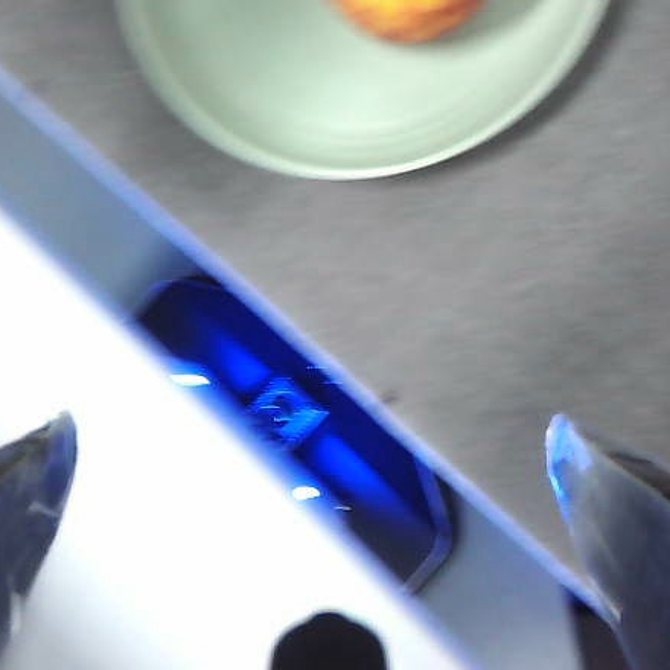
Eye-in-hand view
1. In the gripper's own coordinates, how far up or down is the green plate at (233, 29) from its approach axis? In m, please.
up 0.075 metres
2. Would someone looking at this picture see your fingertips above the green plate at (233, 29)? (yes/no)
no
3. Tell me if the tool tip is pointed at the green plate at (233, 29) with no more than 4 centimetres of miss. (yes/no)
no
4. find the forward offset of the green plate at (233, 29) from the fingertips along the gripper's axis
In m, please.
roughly 0.218 metres
